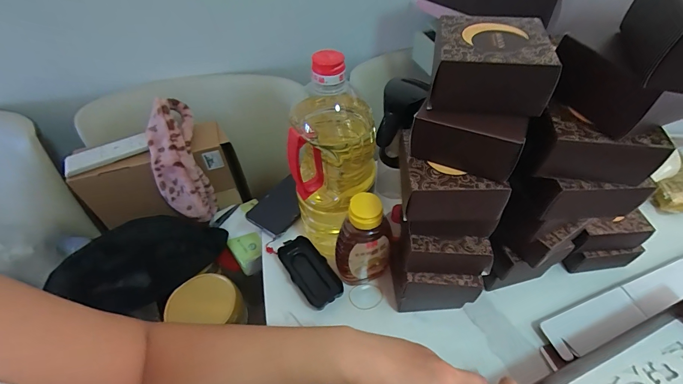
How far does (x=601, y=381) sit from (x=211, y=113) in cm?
85.0

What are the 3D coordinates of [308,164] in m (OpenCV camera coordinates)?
(-0.047, -0.039, 0.479)

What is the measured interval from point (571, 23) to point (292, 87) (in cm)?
53.5

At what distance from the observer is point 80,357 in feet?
0.855

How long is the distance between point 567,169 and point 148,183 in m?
0.614

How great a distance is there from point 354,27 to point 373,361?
606mm

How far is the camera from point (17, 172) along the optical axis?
679mm

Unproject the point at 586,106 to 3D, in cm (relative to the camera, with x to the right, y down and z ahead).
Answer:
(20.1, -7.1, 27.5)

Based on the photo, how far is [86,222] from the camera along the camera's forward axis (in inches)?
30.07

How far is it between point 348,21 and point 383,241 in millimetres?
454

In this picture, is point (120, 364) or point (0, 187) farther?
point (0, 187)

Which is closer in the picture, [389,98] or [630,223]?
[389,98]

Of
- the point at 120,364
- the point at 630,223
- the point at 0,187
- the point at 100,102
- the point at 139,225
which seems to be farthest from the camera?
the point at 0,187

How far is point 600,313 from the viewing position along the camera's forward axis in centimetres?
43.1

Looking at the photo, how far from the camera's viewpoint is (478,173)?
298 mm

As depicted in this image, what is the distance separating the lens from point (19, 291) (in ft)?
0.799

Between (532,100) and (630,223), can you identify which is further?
(630,223)

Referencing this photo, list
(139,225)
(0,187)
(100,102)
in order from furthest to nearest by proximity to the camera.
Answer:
1. (0,187)
2. (100,102)
3. (139,225)

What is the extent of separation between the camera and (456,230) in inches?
13.84

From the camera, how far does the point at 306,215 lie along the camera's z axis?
1.589 ft

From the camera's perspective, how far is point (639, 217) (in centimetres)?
42.8

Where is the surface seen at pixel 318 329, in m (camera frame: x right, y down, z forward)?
(-0.023, 0.135, 0.329)

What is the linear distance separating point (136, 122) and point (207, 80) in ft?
0.537
